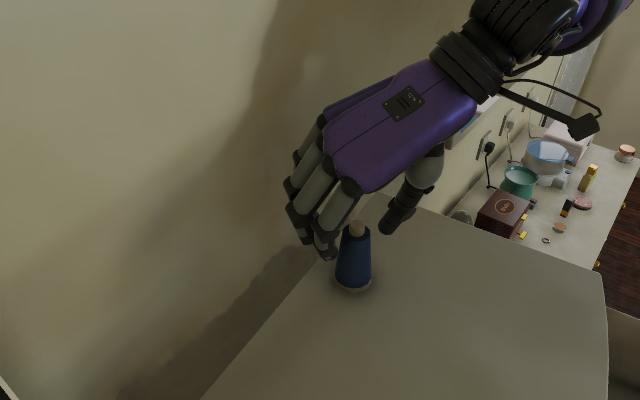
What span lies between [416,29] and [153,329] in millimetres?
674

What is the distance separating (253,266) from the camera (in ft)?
2.47

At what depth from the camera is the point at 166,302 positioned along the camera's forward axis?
2.034 feet

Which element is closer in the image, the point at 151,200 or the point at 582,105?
the point at 151,200

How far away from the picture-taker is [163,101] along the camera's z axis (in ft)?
1.59

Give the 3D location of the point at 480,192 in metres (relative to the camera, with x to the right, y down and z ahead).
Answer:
(0.563, -0.026, 1.645)

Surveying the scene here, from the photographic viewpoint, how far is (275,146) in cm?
66.9

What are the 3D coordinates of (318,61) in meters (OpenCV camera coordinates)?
(-0.002, -0.197, 0.668)

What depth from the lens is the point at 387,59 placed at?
824 millimetres

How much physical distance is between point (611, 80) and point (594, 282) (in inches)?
103.71

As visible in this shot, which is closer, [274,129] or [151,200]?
[151,200]

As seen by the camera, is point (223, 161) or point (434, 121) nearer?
point (434, 121)

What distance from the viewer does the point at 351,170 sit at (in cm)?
51.9

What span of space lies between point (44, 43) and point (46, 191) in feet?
0.43

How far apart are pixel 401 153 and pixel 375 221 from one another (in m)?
0.33

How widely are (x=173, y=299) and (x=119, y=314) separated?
81mm

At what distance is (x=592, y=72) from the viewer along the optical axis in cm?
288.1

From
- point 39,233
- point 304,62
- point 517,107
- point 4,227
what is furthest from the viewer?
point 517,107

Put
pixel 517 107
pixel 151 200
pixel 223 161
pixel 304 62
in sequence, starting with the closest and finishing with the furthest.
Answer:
1. pixel 151 200
2. pixel 223 161
3. pixel 304 62
4. pixel 517 107

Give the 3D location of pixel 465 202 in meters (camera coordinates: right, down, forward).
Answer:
(0.497, 0.009, 1.602)

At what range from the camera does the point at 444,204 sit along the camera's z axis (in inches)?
59.71

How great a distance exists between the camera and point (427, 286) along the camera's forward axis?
72.2 cm

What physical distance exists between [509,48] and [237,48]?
11.82 inches
